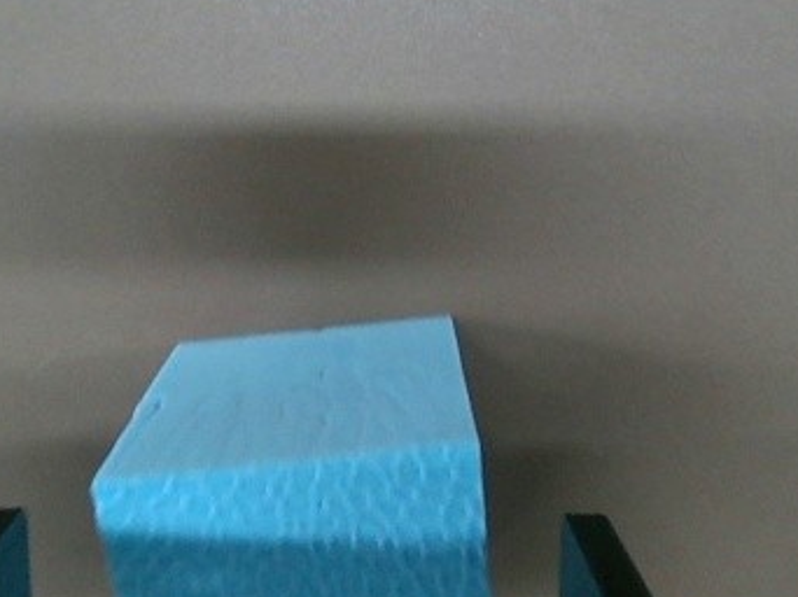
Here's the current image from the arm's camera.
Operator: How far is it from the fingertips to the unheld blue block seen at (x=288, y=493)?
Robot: Approximately 3.6 cm.
